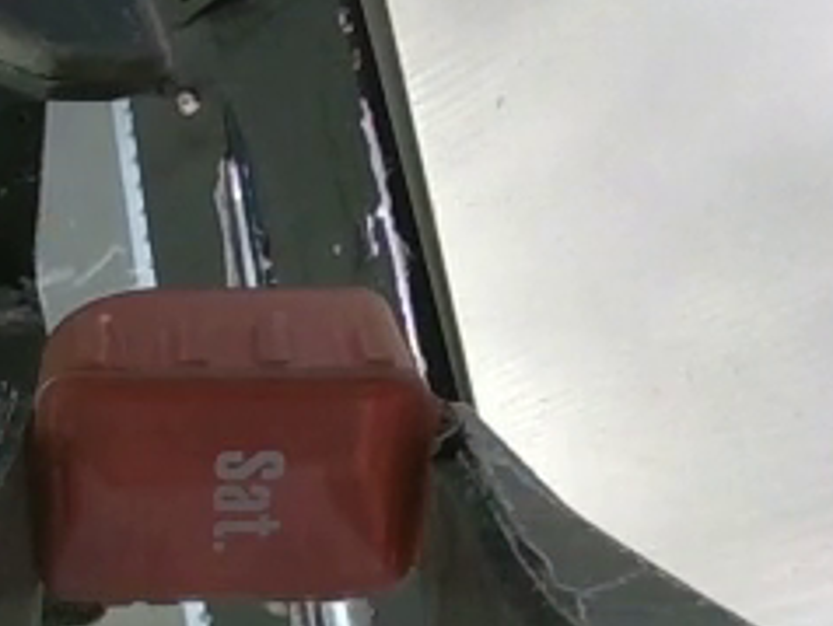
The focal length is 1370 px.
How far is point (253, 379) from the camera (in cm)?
12.8
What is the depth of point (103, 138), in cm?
54.3
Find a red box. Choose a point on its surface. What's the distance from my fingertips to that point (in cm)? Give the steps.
Where the fingertips would meet: at (238, 428), depth ~ 14.9 cm
Red box: at (236, 442), depth ~ 12.9 cm
Forward = object depth - fingertip depth = 12.9 - 14.9 = -2.0 cm
Right of the fingertips ~ 0.0 cm
Down from the fingertips ~ -0.1 cm
Distance = sqrt(forward**2 + right**2 + down**2) = sqrt((-2.0)**2 + 0.0**2 + (-0.1)**2) = 2.0 cm
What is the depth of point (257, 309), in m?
0.14
